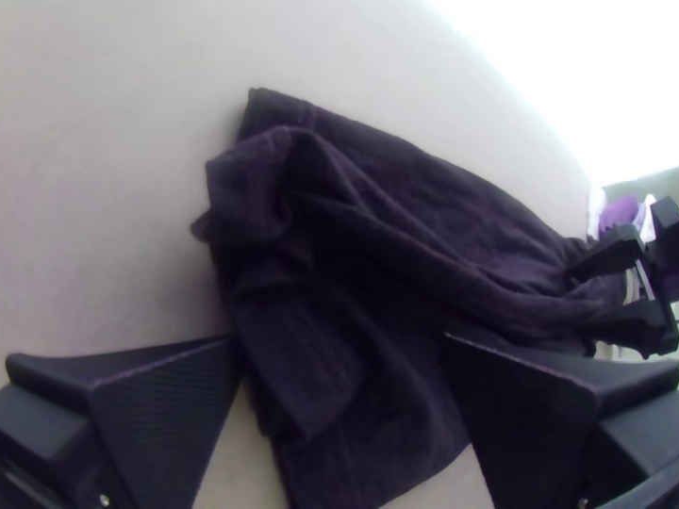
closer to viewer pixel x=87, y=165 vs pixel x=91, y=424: pixel x=91, y=424
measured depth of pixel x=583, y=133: 67.1 centimetres
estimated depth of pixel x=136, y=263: 9.7 centimetres
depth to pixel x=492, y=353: 7.5 centimetres
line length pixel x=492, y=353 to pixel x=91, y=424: 8.9 centimetres
